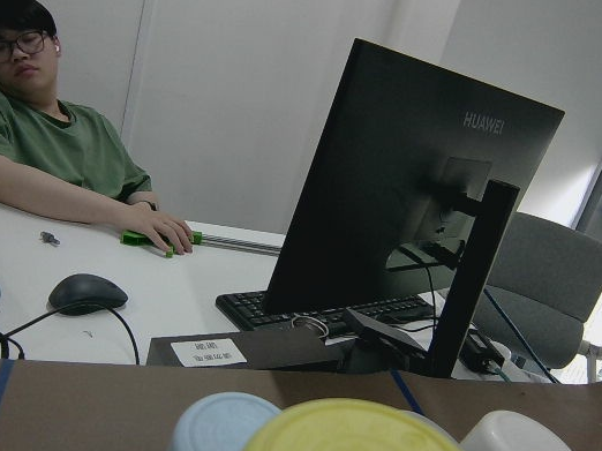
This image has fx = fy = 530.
<question>What's the depth to the surface at (210,40)?</question>
<answer>approx. 2.23 meters</answer>
<question>What's the depth to the surface at (218,69)?</question>
<answer>approx. 2.28 meters</answer>
<question>What's the depth to the surface at (174,36)?</question>
<answer>approx. 2.17 meters</answer>
<question>What's the depth to the surface at (37,347)?</question>
<answer>approx. 0.66 meters</answer>
<question>What's the depth to the surface at (510,271)?</question>
<answer>approx. 1.69 meters</answer>
<question>What's the depth to the surface at (416,302)?</question>
<answer>approx. 1.07 meters</answer>
